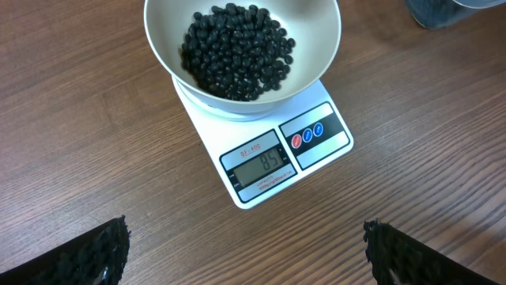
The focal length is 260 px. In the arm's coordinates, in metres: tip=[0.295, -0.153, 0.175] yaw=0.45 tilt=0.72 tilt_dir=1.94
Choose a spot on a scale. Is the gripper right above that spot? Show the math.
Scale: at (269, 146)
Going straight down, the gripper lands at: (240, 219)
Offset right in the picture ≈ 0.030 m
Offset up in the picture ≈ 0.076 m
Picture right, in the arm's axes = (cos(yaw), sin(yaw)) = (cos(0.45), sin(0.45)) = (0.900, 0.435)
Picture up, in the arm's axes = (-sin(yaw), cos(yaw)) = (-0.435, 0.900)
Move = offset right × picture right + offset up × picture up = 0.030 × (0.900, 0.435) + 0.076 × (-0.435, 0.900) = (-0.006, 0.081) m
Goal = tip + move = (0.295, -0.153) + (-0.006, 0.081) = (0.289, -0.072) m
Distance to move = √((-0.006)² + 0.081²) = 0.081 m
Lined up (within 0.02 m)? 0.081 ≥ 0.02, so no
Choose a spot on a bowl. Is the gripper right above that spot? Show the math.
Bowl: at (308, 17)
Going straight down, the gripper lands at: (240, 219)
Offset right in the picture ≈ 0.064 m
Offset up in the picture ≈ 0.202 m
Picture right, in the arm's axes = (cos(yaw), sin(yaw)) = (cos(0.45), sin(0.45)) = (0.900, 0.435)
Picture up, in the arm's axes = (-sin(yaw), cos(yaw)) = (-0.435, 0.900)
Move = offset right × picture right + offset up × picture up = 0.064 × (0.900, 0.435) + 0.202 × (-0.435, 0.900) = (-0.030, 0.210) m
Goal = tip + move = (0.295, -0.153) + (-0.030, 0.210) = (0.265, 0.057) m
Distance to move = √((-0.030)² + 0.210²) = 0.212 m
Lined up (within 0.02 m)? 0.212 ≥ 0.02, so no
